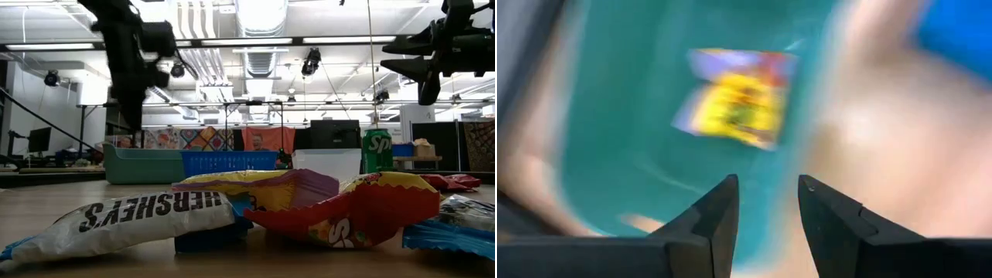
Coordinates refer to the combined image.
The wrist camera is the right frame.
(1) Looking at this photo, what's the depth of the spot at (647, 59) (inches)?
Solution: 8.2 inches.
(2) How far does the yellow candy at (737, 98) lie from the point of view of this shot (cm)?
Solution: Around 18.9 centimeters.
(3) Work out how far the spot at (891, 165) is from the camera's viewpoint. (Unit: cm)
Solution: It's 20.7 centimeters away.
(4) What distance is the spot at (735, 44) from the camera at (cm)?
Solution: I'd say 20.6 centimeters.
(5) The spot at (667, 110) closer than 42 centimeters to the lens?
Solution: Yes
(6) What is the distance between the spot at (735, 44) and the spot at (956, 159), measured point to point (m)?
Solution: I get 0.203 meters.
